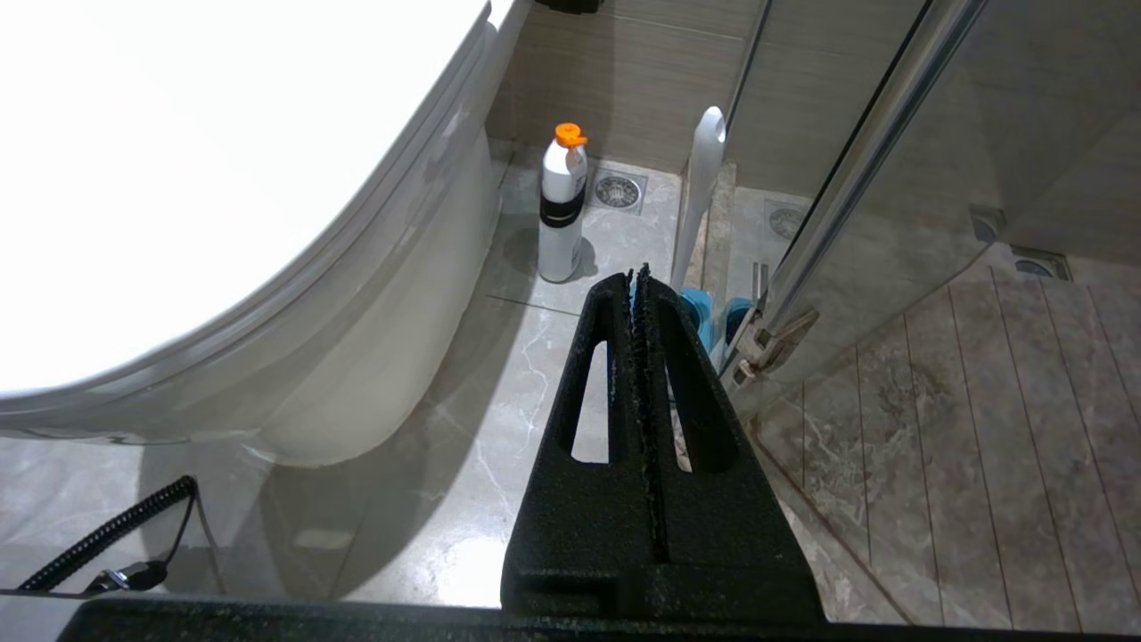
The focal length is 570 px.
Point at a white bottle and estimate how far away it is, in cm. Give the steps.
Pixel: (562, 215)
Opposite edges: (539, 200), (584, 203)
Span in the image = √((584 - 539)² + (203 - 200)²) = 45 px
Physical span ≈ 5.7 cm
Depth = focal length × physical span / span in the image = 570 × 5.7 / 45 = 72.2 cm
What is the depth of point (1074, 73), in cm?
33.5
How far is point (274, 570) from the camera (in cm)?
57.4
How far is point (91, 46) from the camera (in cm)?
46.0
